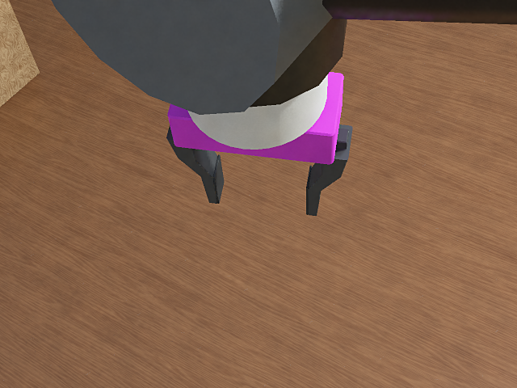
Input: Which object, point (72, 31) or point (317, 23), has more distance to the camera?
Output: point (72, 31)
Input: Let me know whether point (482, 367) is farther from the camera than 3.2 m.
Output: no
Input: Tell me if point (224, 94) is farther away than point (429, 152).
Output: no
